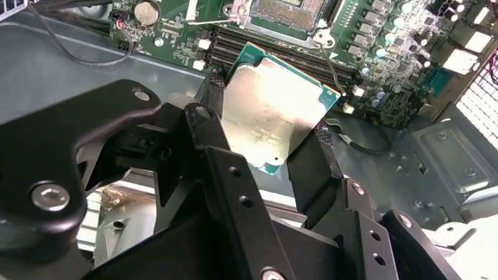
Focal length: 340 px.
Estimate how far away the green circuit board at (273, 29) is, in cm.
29.7
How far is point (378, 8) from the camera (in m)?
0.280
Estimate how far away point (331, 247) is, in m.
0.090
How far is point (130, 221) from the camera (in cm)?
43.3
